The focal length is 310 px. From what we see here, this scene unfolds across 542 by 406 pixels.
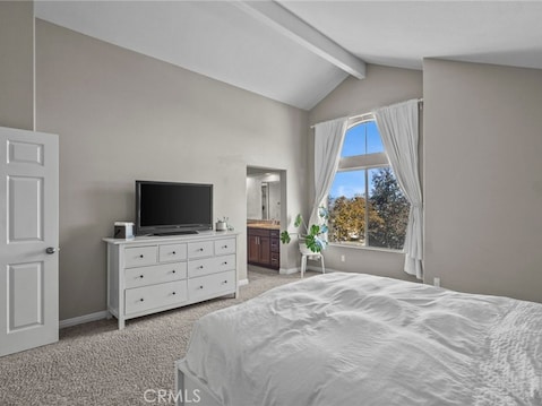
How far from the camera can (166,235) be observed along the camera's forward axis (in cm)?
382

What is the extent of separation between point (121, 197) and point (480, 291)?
13.8 feet

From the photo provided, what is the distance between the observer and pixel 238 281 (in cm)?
457

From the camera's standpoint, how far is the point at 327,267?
5.66 m

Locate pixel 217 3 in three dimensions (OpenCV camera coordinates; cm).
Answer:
(-58, -223, 354)

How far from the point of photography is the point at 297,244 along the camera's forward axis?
19.0ft

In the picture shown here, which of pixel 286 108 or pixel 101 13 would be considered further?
pixel 286 108

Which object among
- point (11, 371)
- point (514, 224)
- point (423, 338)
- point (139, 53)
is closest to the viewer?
point (423, 338)

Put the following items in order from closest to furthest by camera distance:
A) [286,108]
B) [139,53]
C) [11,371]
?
[11,371], [139,53], [286,108]

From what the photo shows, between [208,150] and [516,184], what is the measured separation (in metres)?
3.82

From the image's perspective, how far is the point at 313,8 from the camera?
10.5ft

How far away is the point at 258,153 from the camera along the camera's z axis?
17.1 ft

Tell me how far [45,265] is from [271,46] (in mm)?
3692

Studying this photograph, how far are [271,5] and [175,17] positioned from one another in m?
1.12

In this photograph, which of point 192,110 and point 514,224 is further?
point 192,110

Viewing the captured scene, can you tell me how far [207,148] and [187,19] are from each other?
1617mm

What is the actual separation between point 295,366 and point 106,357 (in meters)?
2.16

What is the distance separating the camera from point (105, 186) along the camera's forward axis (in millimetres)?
3725

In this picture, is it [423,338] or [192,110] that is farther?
[192,110]

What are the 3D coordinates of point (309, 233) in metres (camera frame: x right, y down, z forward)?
(0.72, 0.56, 5.59)

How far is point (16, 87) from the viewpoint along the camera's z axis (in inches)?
117

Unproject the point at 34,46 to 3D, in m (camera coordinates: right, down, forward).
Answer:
(-2.20, -1.47, 3.13)

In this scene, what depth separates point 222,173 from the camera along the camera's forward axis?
4771 mm
